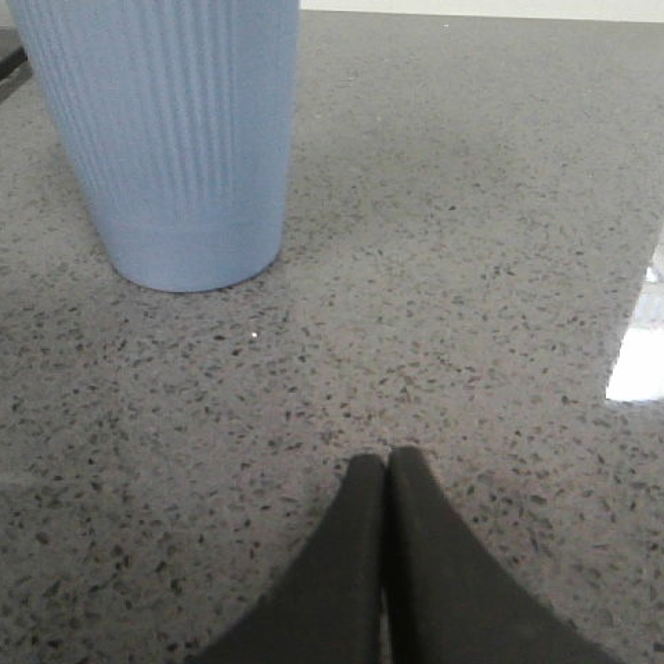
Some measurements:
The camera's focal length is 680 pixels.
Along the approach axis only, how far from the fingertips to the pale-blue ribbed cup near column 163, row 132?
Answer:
about 8.1 cm
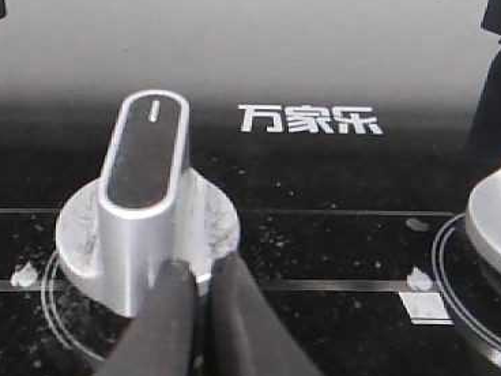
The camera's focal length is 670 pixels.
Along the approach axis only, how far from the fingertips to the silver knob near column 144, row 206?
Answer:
about 1.8 cm
